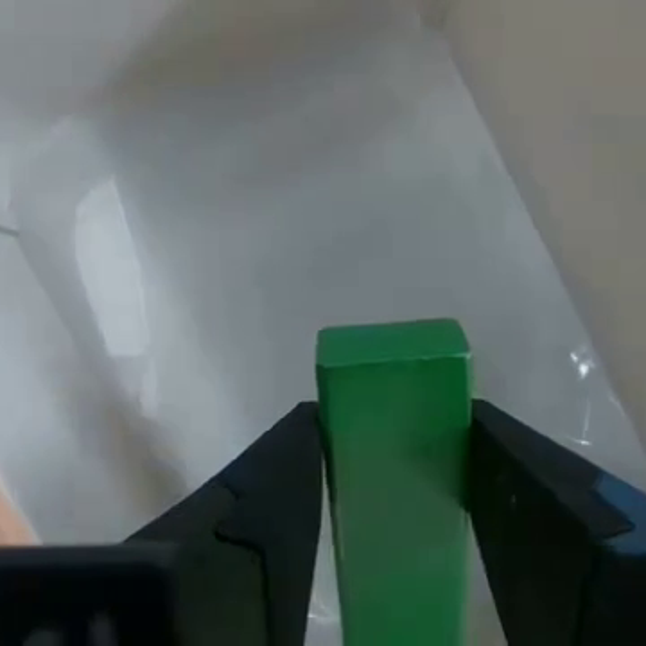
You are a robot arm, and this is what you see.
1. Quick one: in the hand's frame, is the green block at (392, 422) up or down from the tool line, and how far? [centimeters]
Estimate: 0.7 centimeters up.
